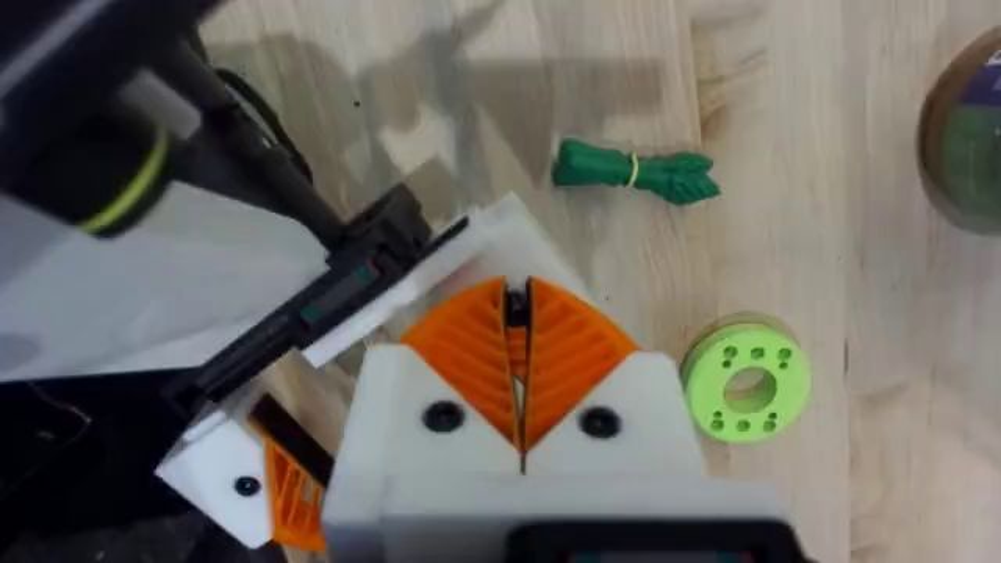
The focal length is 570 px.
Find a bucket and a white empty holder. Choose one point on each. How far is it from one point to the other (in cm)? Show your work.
Bucket: at (968, 141), depth ≈ 32.6 cm
White empty holder: at (468, 249), depth ≈ 18.4 cm
Difference across the image ≈ 28.5 cm
Depth difference = 32.6 - 18.4 = 14.2 cm
Distance = sqrt(difference across the image^2 + depth difference^2) = sqrt(28.5^2 + 14.2^2) = 31.8 cm
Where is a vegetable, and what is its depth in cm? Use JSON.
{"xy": [637, 169], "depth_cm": 34.4}
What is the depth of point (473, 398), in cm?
15.2
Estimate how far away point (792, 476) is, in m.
0.450
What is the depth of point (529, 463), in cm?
12.7
